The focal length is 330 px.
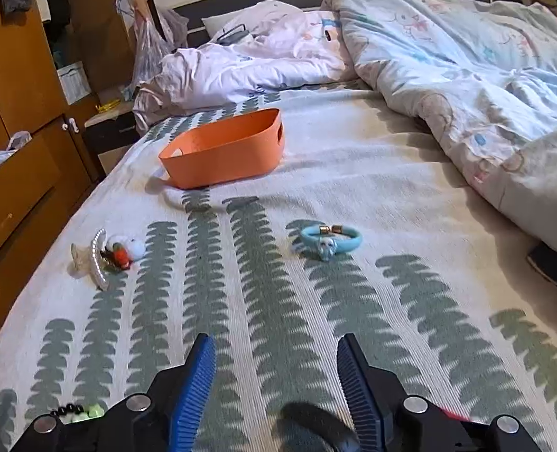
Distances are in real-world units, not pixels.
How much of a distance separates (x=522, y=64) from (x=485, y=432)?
4.371 ft

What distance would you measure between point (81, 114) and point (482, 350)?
192.4cm

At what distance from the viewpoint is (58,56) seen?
1379mm

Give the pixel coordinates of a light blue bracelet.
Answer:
(329, 241)

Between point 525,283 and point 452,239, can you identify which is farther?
point 452,239

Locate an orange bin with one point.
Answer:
(226, 149)

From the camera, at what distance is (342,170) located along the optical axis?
1.506 ft

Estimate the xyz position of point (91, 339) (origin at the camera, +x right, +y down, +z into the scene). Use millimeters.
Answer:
(-198, 115, 289)

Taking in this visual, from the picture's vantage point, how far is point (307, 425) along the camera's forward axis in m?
0.167

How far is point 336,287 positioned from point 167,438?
0.221m

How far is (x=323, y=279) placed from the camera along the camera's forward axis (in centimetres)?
28.3

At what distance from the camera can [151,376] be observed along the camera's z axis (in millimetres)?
249

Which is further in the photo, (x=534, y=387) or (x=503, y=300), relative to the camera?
(x=503, y=300)

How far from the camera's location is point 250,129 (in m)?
0.580

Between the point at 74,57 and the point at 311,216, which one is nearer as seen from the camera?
the point at 311,216

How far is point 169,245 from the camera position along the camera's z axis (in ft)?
1.350

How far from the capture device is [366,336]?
0.227 m

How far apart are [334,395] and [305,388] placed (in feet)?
0.069

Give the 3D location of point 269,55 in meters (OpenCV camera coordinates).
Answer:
(-0.027, -0.555, 0.958)

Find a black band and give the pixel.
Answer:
(321,429)

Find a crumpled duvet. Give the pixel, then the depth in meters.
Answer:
(490, 75), 0.706 meters
